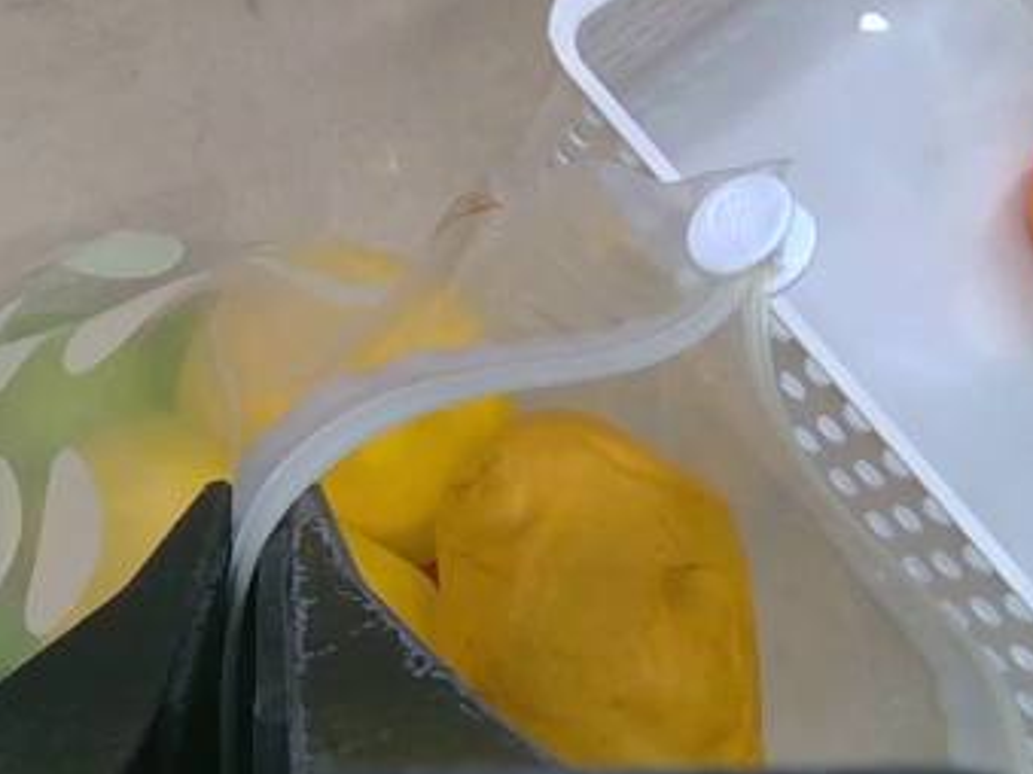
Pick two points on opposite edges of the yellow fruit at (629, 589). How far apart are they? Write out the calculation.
Real size ≈ 5.2 cm
Endpoints: (440, 589), (748, 589)
Size in pixels = 748 - 440 = 308 px
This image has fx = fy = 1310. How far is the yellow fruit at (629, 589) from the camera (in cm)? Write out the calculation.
Depth = focal length * real size / size in pixels = 1310 * 5.2 / 308 = 22.1 cm
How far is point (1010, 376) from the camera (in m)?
0.413
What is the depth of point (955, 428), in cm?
40.6
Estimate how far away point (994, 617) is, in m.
0.328
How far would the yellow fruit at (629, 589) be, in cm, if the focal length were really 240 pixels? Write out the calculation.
Depth = focal length * real size / size in pixels = 240 * 5.2 / 308 = 4.1 cm
